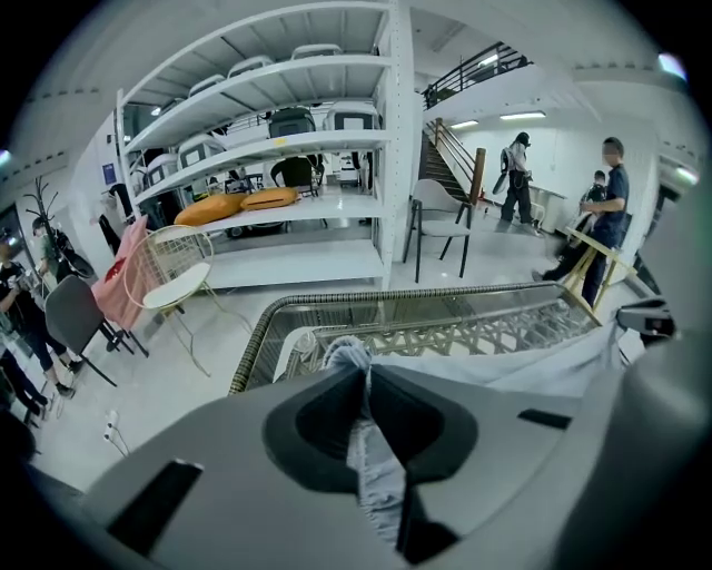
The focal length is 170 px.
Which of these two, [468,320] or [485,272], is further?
[485,272]

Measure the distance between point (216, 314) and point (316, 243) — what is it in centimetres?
107.5

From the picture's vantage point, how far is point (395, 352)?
189mm

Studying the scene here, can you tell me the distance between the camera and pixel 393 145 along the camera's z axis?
72.0cm

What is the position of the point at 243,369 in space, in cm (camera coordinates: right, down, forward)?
(-12.7, 9.2, 15.1)

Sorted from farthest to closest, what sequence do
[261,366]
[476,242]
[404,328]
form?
[476,242] > [404,328] > [261,366]

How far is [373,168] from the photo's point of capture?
125.4 cm

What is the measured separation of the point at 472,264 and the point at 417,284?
0.793 meters

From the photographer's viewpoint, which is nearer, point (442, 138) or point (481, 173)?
point (481, 173)

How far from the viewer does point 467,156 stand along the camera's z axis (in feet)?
9.872

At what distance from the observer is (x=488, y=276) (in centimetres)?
143.9

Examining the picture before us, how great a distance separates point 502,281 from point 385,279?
1239mm

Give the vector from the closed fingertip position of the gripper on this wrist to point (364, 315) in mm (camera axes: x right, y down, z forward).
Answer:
(-1, -10, 121)

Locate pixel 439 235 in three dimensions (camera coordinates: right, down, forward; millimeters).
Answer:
(596, -362, 1149)

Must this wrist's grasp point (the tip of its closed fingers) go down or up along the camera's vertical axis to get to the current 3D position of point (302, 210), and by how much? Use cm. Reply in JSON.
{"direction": "up", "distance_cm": 49.1}

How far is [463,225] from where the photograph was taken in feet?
4.252

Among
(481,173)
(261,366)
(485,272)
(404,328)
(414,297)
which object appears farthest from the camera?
(481,173)

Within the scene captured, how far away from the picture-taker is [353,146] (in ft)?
3.305

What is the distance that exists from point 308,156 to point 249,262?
1.082 meters

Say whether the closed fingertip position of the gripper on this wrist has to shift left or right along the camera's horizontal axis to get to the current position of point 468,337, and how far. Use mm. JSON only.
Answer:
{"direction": "right", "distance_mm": 138}

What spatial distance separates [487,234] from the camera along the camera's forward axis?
173.8 cm

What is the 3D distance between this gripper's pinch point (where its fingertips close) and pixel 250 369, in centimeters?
14.0

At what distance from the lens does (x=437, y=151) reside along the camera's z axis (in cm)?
388.7

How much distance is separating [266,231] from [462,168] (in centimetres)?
448.8

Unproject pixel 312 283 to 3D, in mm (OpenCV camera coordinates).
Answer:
(-393, -9, 1376)

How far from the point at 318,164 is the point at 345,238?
734mm

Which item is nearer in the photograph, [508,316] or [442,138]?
[508,316]
